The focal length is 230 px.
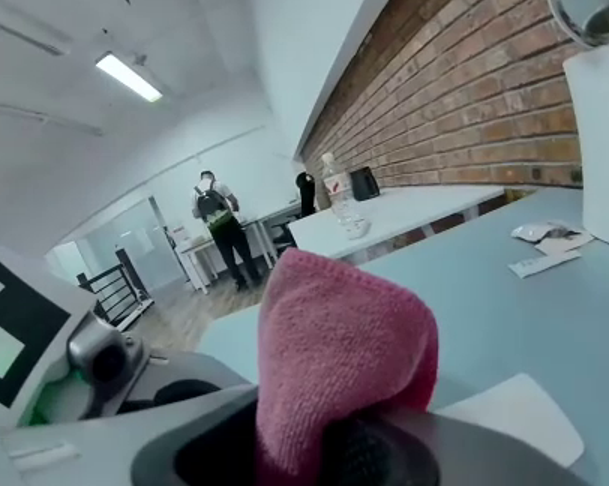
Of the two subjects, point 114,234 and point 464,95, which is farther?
point 114,234

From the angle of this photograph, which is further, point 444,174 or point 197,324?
point 197,324

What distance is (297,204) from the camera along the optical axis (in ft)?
11.671

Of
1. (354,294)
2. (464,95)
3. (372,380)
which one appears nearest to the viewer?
(372,380)

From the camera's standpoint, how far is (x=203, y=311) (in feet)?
8.089

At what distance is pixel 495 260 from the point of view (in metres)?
0.233

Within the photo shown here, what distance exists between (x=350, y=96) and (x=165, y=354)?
5.009ft

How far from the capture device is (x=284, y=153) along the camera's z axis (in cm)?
366.2

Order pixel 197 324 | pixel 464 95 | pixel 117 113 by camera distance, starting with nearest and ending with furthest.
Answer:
pixel 464 95 → pixel 197 324 → pixel 117 113

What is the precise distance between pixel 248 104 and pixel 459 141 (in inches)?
147.53

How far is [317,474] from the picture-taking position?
6.5cm

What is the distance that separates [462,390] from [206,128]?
4.304 m

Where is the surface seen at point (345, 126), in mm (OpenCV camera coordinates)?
(288, -808, 1517)

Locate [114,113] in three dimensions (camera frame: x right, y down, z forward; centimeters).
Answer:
(-333.7, -248.4, 312.0)

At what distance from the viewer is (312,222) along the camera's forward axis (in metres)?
1.023

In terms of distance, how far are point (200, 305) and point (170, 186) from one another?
220.5cm

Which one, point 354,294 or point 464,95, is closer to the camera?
point 354,294

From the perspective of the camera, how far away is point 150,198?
3.502 metres

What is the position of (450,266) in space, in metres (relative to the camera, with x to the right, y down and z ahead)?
(0.185, 0.025, 0.262)

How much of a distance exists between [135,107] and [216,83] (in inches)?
60.35

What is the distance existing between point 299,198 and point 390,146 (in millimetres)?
2738

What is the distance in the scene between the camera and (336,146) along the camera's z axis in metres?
1.846

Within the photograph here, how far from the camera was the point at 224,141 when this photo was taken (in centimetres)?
354.8
